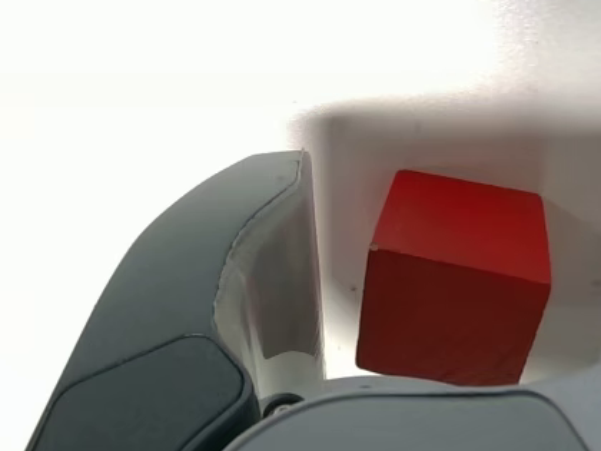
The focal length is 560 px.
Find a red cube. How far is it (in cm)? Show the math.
Pixel: (457, 289)
Edge pixels: (366, 267), (549, 294)
Size in pixels = √((549 − 366)² + (294 − 267)²) = 185 px
Physical size ≈ 4.0 cm
Distance from the camera = focal length × physical size / size in pixels = 560 × 4.0 / 185 = 12.1 cm
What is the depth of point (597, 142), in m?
0.137
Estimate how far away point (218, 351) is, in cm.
7.2
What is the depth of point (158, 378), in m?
0.070
